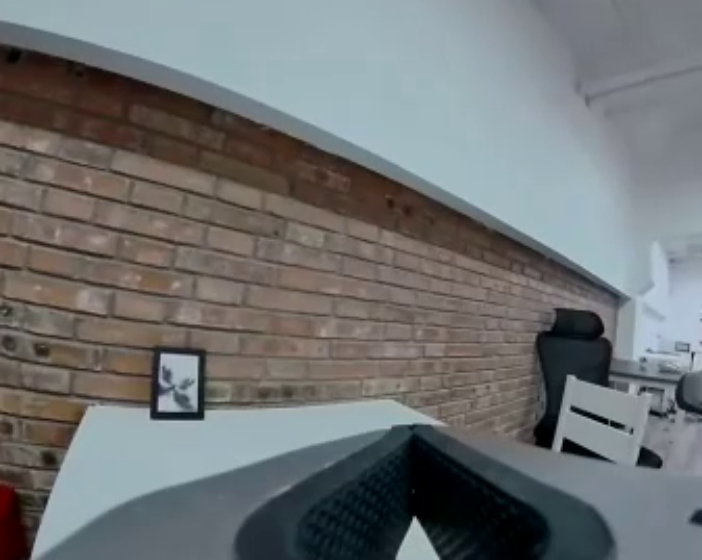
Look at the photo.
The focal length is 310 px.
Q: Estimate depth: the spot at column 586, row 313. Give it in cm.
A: 148.1 centimetres.
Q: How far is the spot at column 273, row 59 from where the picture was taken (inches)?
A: It's about 24.3 inches away.
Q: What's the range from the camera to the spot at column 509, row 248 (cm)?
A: Depth: 134.9 centimetres.
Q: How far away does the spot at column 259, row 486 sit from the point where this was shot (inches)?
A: Estimated at 2.8 inches.
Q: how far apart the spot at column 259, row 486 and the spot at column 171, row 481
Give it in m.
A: Somewhere around 0.488 metres.
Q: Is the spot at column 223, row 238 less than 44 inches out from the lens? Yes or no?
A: Yes
